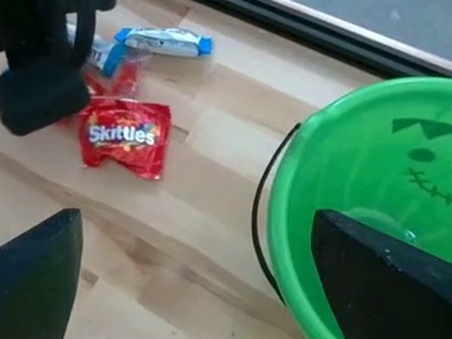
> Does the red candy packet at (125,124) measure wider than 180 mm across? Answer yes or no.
No
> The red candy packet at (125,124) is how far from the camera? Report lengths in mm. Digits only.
381
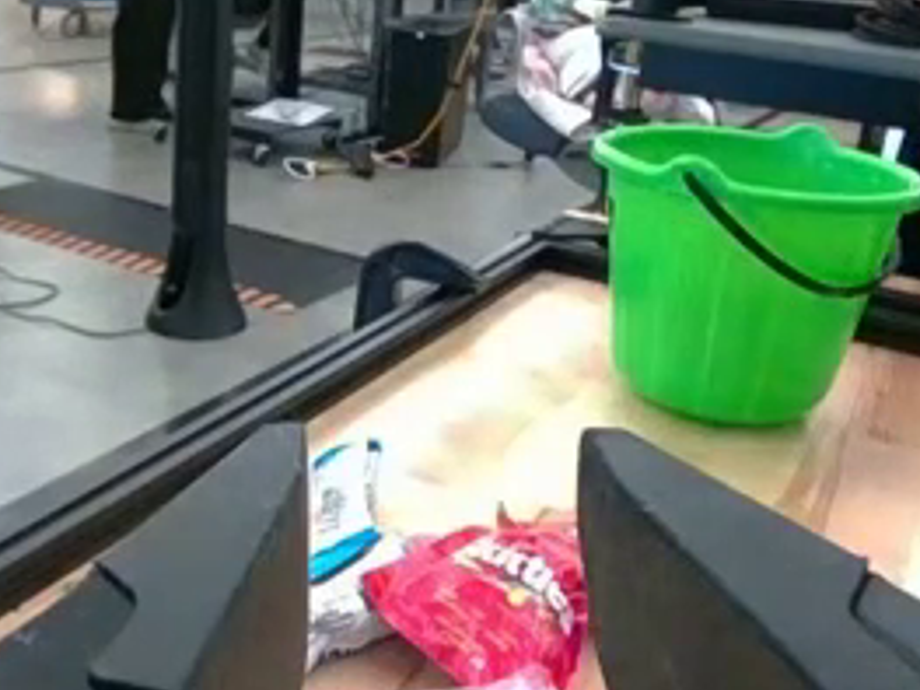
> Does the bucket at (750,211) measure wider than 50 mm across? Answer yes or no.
Yes
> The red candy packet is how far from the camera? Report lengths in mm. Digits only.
382
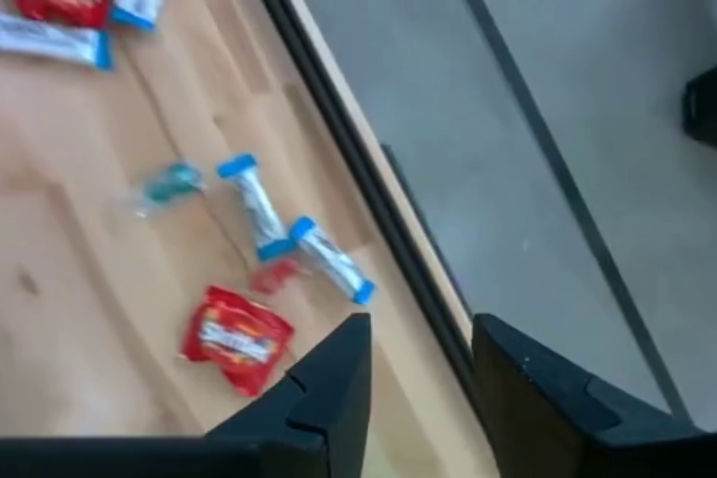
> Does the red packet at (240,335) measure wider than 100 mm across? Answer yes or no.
No
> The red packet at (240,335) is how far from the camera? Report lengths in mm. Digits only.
383
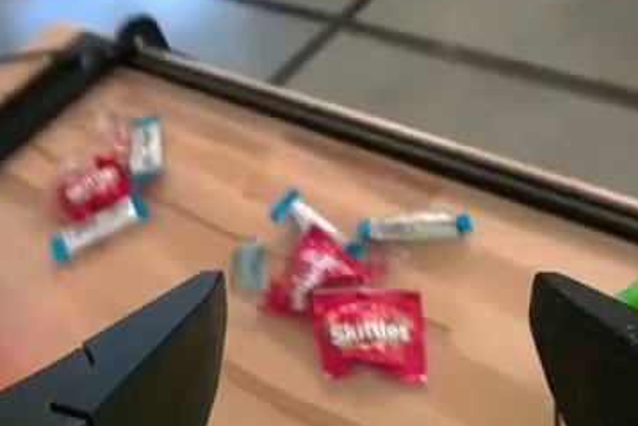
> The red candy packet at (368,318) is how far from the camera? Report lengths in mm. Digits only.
421
